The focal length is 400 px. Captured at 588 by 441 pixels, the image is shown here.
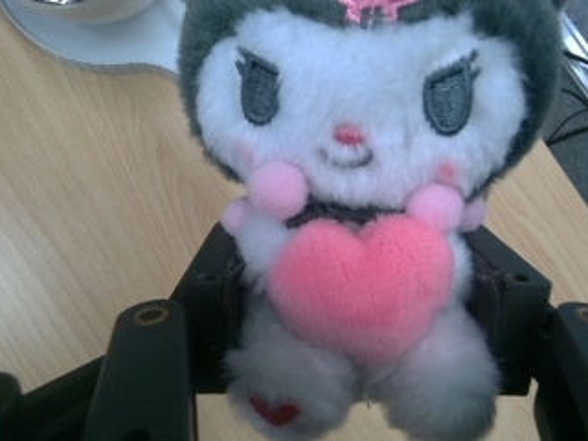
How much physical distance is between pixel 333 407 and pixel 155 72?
30.1 centimetres

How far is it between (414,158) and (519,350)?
42mm

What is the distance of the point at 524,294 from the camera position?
7.3 cm

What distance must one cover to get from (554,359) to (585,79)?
1276 millimetres

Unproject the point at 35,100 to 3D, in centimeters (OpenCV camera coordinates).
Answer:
(-19.1, -8.9, 30.1)

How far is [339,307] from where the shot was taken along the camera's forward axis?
0.227 ft

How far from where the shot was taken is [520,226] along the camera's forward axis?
0.324m

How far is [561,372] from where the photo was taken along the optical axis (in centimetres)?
6.5

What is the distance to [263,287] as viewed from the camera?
8.1cm

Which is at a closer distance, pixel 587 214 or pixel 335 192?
pixel 335 192

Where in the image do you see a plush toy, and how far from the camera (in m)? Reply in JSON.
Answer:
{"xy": [353, 173], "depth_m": 0.074}

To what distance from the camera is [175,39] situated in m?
0.302

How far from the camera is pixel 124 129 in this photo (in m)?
0.305

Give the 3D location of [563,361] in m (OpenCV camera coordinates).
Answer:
(0.044, 0.023, 0.062)

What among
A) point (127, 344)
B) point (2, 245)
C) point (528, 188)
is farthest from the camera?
point (528, 188)

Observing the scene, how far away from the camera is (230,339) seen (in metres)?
0.079

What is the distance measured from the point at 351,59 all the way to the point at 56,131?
30.0cm

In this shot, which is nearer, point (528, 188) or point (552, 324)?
point (552, 324)
